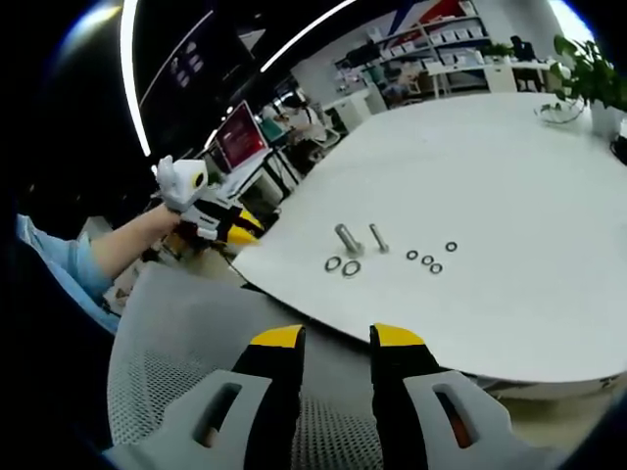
Q1. Check whether the distance from the camera to the red-screen monitor seen at column 242, row 132 exceeds 370 millimeters. True or false?
A1. true

Q2. Check whether the distance from the camera to the point at column 346, row 269 exceeds 200 millimeters. True or false?
A2. true

Q3. Check whether the distance from the camera to the point at column 322, row 325 exceeds 140 millimeters. True or false?
A3. true

Q4. Check whether the distance from the camera to the point at column 434, row 278 exceeds 200 millimeters. True or false?
A4. true

Q5. Check whether the distance from the camera to the point at column 433, row 188 exceeds 800 millimeters. True or false?
A5. false

Q6. Check whether the distance from the camera to the point at column 397, row 158 exceeds 1000 millimeters. True or false?
A6. false

